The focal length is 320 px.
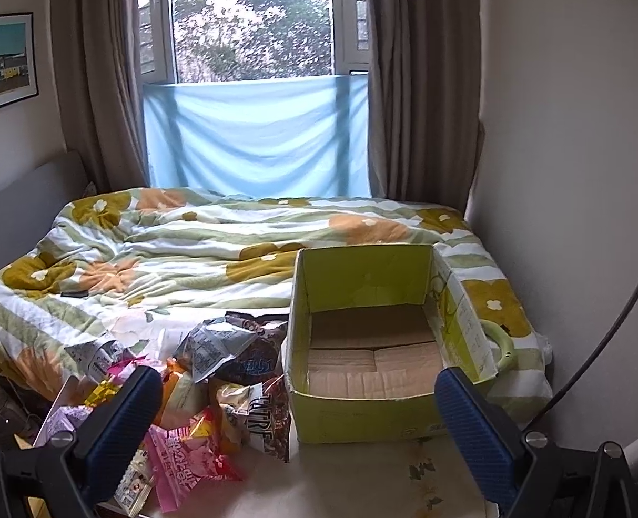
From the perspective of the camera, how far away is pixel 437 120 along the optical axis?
1420mm

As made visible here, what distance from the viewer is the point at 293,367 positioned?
1.227 feet

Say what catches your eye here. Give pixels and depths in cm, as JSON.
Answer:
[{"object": "open green box", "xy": [370, 366], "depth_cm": 49.2}, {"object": "small table", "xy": [348, 508], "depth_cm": 29.8}]

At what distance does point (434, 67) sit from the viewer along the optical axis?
1270mm

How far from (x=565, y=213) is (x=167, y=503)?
1.184 m

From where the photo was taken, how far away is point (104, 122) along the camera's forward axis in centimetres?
129.9

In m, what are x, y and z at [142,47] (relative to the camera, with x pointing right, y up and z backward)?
(-0.940, 1.200, -1.295)

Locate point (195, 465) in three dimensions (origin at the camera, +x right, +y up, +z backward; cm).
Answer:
(-14.0, -23.8, -29.5)

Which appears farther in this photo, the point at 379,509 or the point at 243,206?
the point at 243,206

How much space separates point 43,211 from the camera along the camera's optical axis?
109.1 cm

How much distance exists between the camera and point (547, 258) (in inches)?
35.28

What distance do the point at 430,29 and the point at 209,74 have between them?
1146mm

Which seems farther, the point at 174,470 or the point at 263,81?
the point at 263,81

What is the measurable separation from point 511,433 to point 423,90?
61.74 inches

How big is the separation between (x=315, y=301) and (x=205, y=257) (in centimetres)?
66.7

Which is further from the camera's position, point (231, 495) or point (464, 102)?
point (464, 102)

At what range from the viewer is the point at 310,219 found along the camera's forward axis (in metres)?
1.266

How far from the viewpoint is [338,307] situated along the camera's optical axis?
1.994 ft
